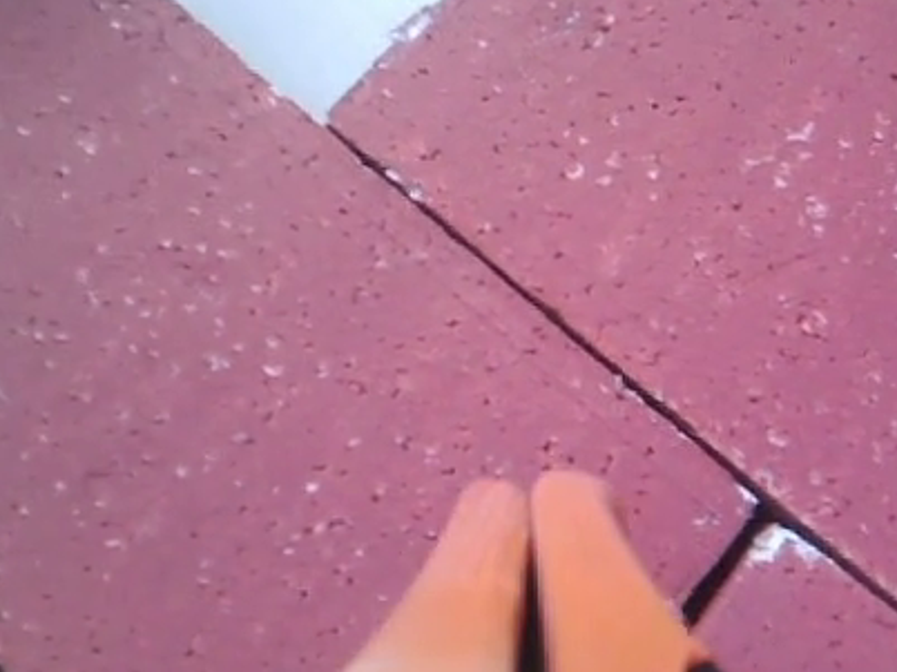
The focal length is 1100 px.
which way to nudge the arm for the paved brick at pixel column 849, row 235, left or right right
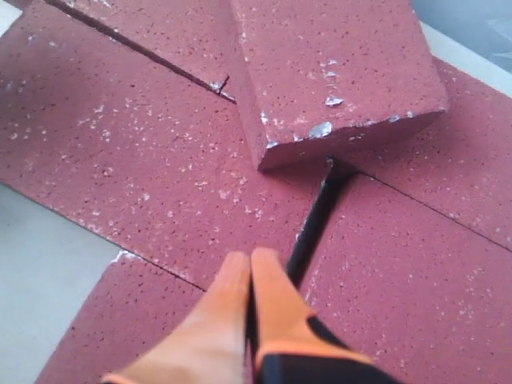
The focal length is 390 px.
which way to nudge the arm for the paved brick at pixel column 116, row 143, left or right left
